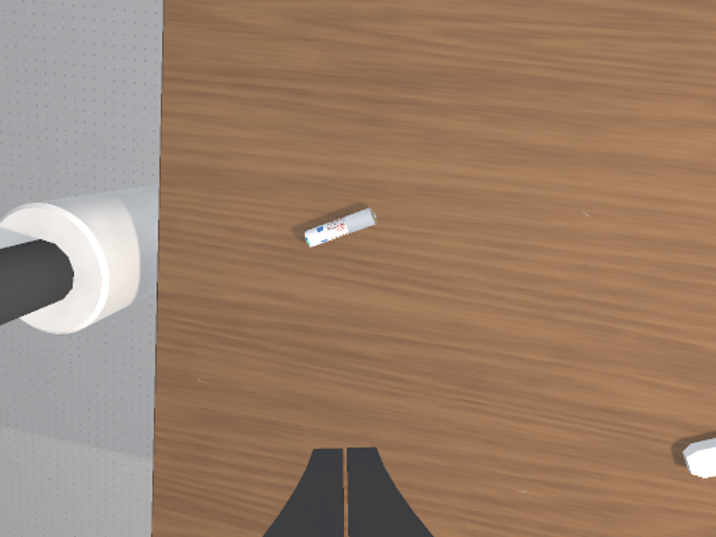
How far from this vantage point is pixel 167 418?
38.5 centimetres

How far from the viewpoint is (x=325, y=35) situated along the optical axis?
30.5 cm

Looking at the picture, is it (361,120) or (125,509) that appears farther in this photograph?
(125,509)

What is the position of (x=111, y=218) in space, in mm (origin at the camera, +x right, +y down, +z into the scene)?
(-171, -34, 367)

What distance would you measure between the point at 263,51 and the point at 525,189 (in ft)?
0.57

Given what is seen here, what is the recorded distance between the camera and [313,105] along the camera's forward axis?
315mm

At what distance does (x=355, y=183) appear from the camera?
0.32 m

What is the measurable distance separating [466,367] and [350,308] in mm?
82

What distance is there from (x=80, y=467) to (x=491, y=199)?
145.6cm

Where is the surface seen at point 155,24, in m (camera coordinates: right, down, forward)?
(-0.413, -0.498, 1.086)

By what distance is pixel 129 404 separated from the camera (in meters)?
1.31

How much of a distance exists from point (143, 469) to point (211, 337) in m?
1.18

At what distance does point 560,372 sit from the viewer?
327 millimetres

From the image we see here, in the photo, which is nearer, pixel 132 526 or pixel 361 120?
pixel 361 120

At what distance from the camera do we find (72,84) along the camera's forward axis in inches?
45.19

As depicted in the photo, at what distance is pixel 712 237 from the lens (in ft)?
0.96

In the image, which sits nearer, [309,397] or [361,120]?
[361,120]
